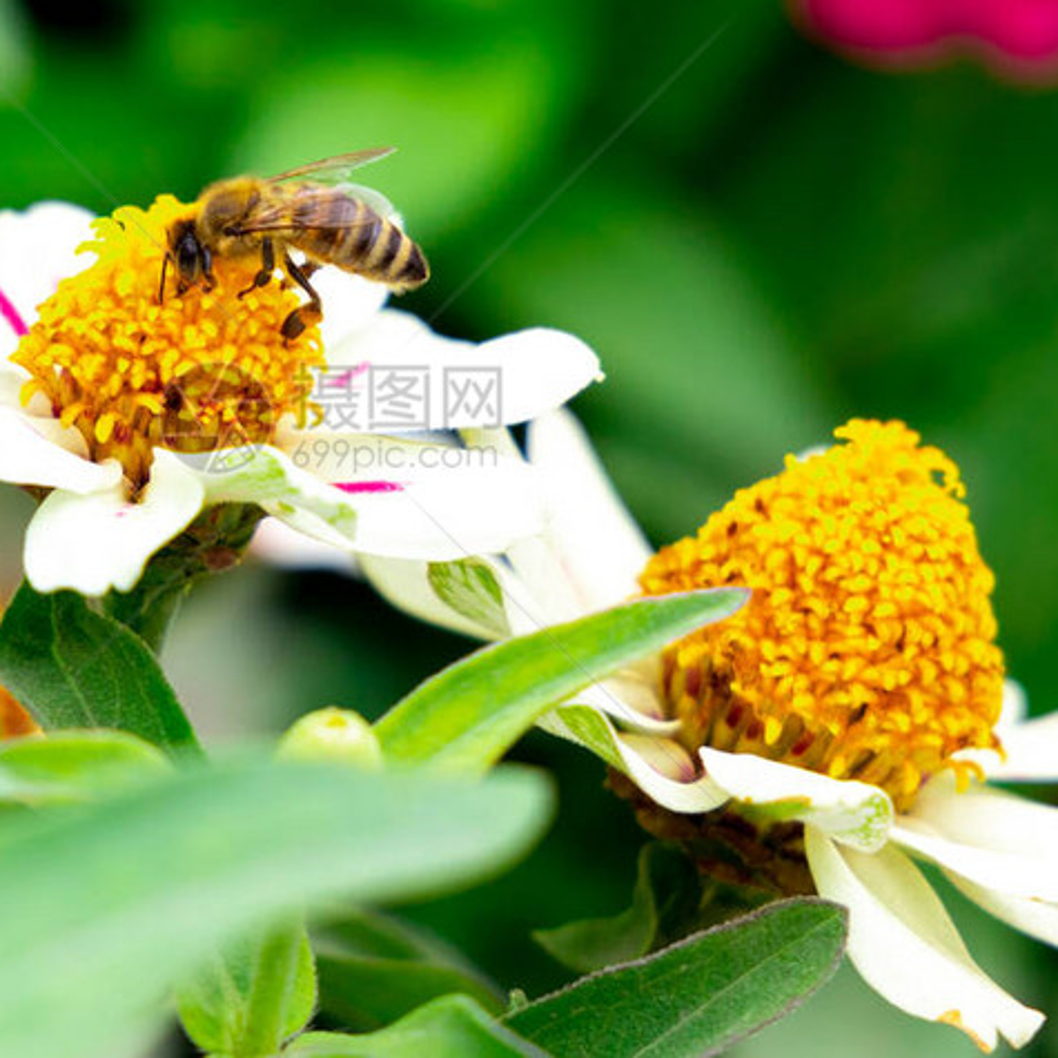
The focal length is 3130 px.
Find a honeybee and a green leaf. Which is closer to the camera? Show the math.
Honeybee: pixel (297, 228), depth: about 17.9 cm
Green leaf: pixel (535, 680), depth: about 14.1 cm
Compare the depths: 14.1 < 17.9
Closer to the camera: green leaf
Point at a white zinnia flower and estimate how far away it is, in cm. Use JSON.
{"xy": [168, 381], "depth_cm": 16.0}
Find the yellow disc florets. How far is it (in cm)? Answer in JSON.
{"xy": [840, 618], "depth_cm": 16.3}
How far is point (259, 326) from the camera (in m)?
0.164
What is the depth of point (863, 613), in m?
0.164
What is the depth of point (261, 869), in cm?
11.4
